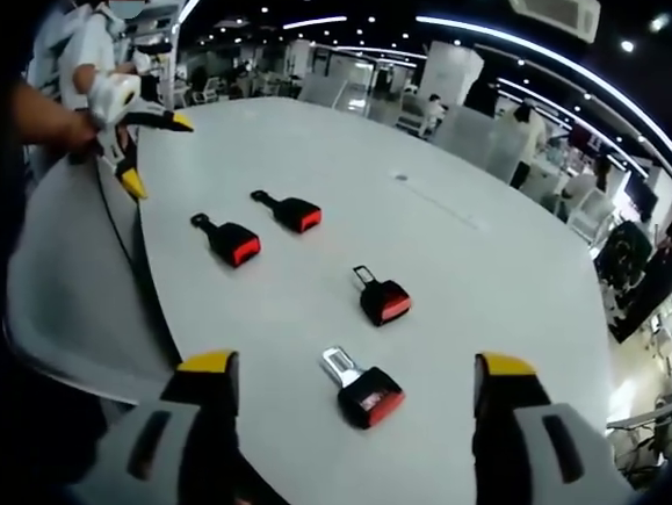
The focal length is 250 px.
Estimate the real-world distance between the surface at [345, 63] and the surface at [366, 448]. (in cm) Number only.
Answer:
665.1
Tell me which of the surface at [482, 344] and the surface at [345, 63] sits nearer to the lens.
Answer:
surface at [482, 344]
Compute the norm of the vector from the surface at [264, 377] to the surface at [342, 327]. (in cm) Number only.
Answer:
10.3
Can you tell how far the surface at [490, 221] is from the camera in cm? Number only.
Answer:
53.3
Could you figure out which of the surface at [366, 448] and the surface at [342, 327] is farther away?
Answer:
surface at [342, 327]
